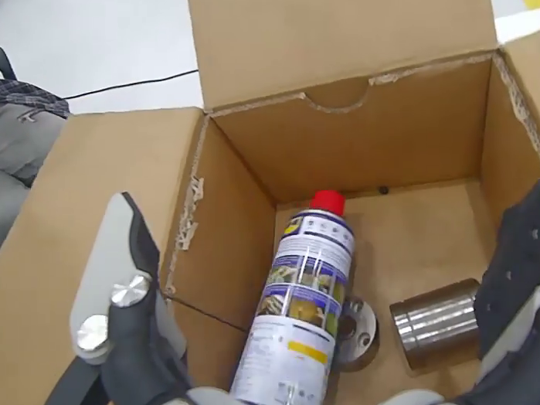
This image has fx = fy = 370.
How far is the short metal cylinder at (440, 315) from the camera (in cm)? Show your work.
Physical span ≈ 5.3 cm
Endpoints: (432, 291), (455, 360)
Span in pixels = √((455 - 432)² + (360 - 291)²) = 73 px
Distance = focal length × physical span / span in pixels = 370 × 5.3 / 73 = 26.9 cm
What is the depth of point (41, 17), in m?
2.45
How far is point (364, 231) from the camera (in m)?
0.37
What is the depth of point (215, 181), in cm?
28.8
